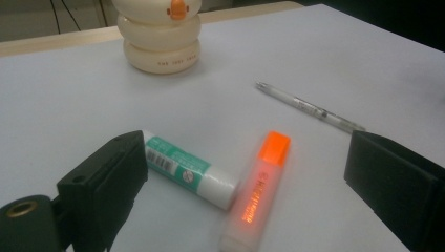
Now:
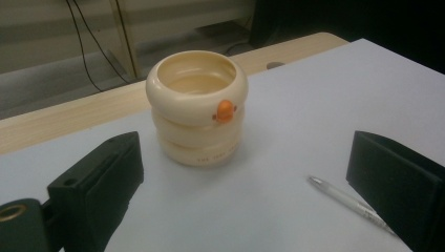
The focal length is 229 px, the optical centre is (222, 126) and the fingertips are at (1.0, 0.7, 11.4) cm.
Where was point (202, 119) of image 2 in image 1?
[158, 12]
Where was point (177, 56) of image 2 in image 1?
out of view
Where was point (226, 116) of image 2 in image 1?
[179, 12]
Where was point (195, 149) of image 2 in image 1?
[155, 52]
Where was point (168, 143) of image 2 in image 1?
[130, 47]
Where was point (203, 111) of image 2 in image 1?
[158, 6]
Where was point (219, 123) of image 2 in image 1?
[175, 22]
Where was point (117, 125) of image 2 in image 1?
[87, 49]
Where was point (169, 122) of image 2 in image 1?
[129, 21]
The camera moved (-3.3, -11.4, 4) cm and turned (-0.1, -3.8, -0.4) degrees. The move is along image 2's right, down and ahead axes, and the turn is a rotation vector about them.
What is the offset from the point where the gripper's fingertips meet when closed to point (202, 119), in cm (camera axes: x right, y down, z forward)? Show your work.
Match in image 1: (158, 12)
Lens distortion: small
With the camera's turn undone = (158, 12) rotated by (0.1, 3.8, 0.4) degrees = (175, 13)
Disparity in y = 13 - 119 = -106 px
Pixels from centre = 13 - 126 = -113 px
Depth = (focal length × move down - pixels from centre × move ahead) / disparity = (229 × (-11.4) - (-113) × 4) / (-106) = (-2610.6 - (-452)) / (-106) = -2158.6 / (-106) = 20.4 cm
Right of the camera = (x - centre x) × depth / focal length = (202 - 222) × 20.4 / 229 = -1.8 cm
Down from the camera = (y - centre y) × depth / focal length = (119 - 126) × 20.4 / 229 = -0.6 cm
Offset = (right, down, depth) - fingertips = (-1.8, -0.6, 20.4) - (1.0, 0.7, 11.4) = (-2.8, -1.3, 9.0) cm
Between the fingers? no
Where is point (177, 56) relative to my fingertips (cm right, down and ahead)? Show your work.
Match in image 1: out of view, so can't triangulate
Depth by eye ≈ 24.6 cm
Right of the camera = (x - centre x) × depth / focal length = (177 - 222) × 24.6 / 229 = -4.8 cm
Down from the camera = (y - centre y) × depth / focal length = (56 - 126) × 24.6 / 229 = -7.5 cm
Offset = (right, down, depth) - fingertips = (-4.8, -7.5, 24.6) - (1.0, 0.7, 11.4) = (-5.8, -8.2, 13.2) cm
Between the fingers? no
